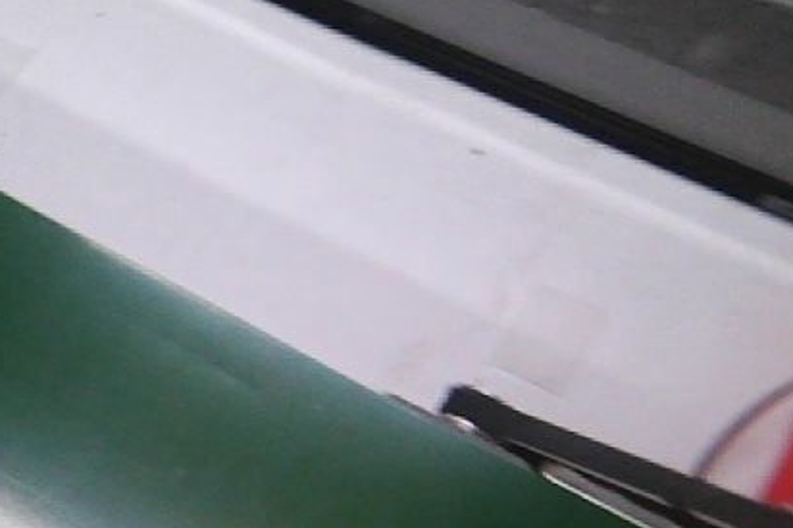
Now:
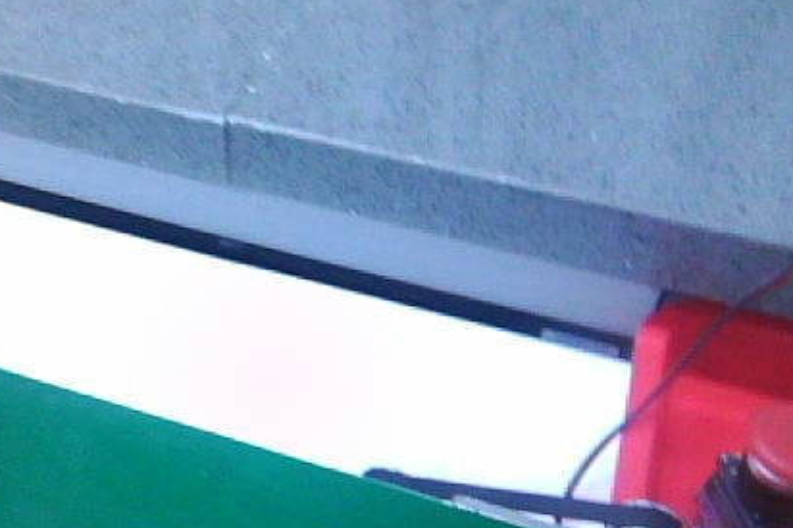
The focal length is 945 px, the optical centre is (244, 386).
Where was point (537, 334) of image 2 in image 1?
[750, 200]
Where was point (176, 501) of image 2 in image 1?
[192, 419]
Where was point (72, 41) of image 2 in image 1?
out of view
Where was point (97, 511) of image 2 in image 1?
[96, 417]
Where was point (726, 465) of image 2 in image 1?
out of view
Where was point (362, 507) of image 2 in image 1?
[426, 467]
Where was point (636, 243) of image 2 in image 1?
out of view
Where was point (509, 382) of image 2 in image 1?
[687, 264]
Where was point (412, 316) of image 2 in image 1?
[578, 151]
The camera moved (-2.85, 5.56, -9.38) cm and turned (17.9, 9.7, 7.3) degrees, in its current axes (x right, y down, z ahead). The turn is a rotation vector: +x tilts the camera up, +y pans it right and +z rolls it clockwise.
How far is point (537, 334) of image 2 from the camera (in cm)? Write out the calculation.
Match in image 1: (750, 200)
Lens distortion: small
With the camera's turn undone = (750, 200) rotated by (-17.9, -9.7, -7.3) degrees = (545, 453)
Parallax in y = 453 − 334 = 119 px
Pixels from centre = 453 − 386 = 67 px
Depth = (focal length × move down − pixels from centre × move ahead) / parallax = (945 × 5.56 − 67 × (-9.38)) / 119 = (5254.2 − (-628.46)) / 119 = 5882.66 / 119 = 49.4 cm
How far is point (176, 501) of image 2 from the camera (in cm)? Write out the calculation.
Match in image 1: (192, 419)
Lens distortion: small
With the camera's turn undone = (192, 419) rotated by (-17.9, -9.7, -7.3) degrees = (44, 751)
Parallax in y = 751 − 501 = 250 px
Pixels from centre = 751 − 386 = 365 px
Depth = (focal length × move down − pixels from centre × move ahead) / parallax = (945 × 5.56 − 365 × (-9.38)) / 250 = (5254.2 − (-3423.7)) / 250 = 8677.9 / 250 = 34.7 cm
